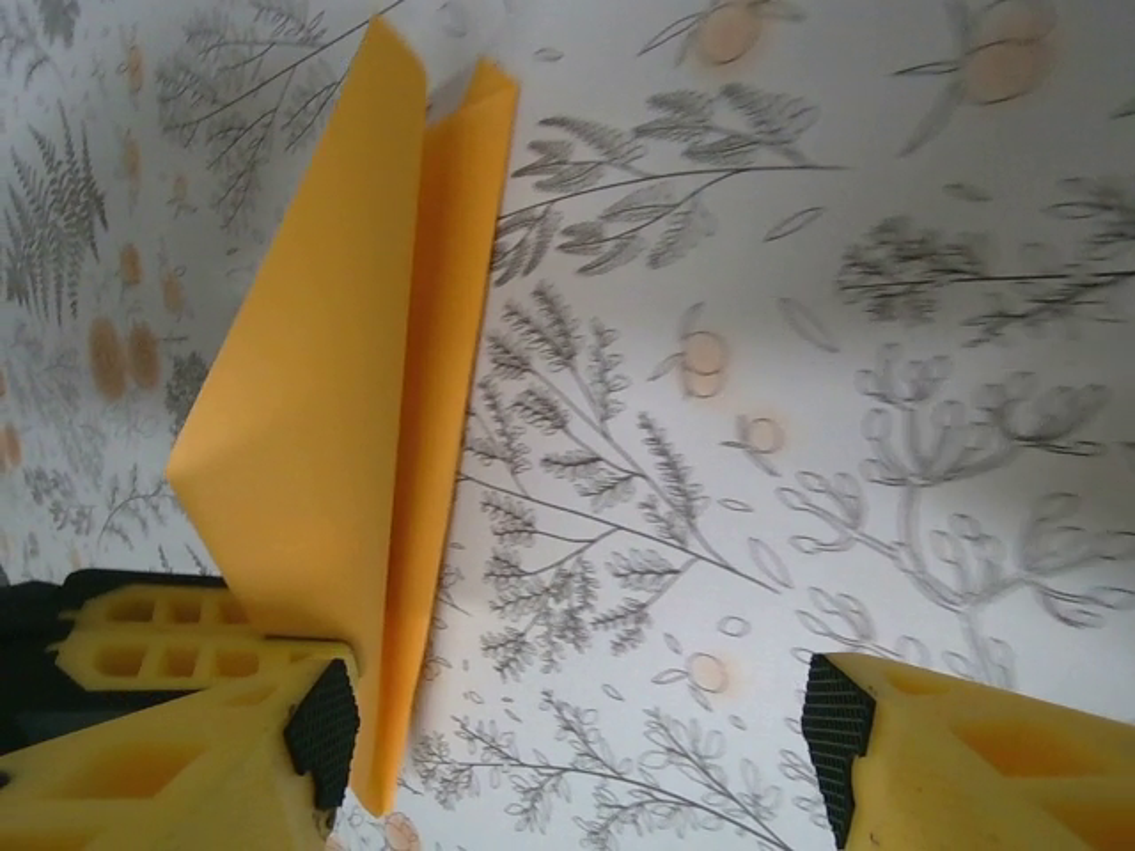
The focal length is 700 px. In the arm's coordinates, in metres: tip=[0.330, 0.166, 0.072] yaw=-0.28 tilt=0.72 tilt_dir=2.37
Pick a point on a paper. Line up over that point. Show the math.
Paper: at (320, 444)
Where the gripper would land: (759, 569)
Offset right in the picture: about -0.082 m
Offset up in the picture: about 0.024 m
Picture right, in the arm's axes = (cos(yaw), sin(yaw)) = (cos(-0.28), sin(-0.28)) = (0.961, -0.276)
Picture up, in the arm's axes = (-sin(yaw), cos(yaw)) = (0.276, 0.961)
Move = offset right * picture right + offset up * picture up = -0.082 * (0.961, -0.276) + 0.024 * (0.276, 0.961) = (-0.072, 0.046) m
New position = tip + move = (0.330, 0.166) + (-0.072, 0.046) = (0.258, 0.212) m
Distance to move = sqrt((-0.072)^2 + 0.046^2) = 0.085 m
Lined up before moving (within 0.02 m)? 0.085 >= 0.02, so no
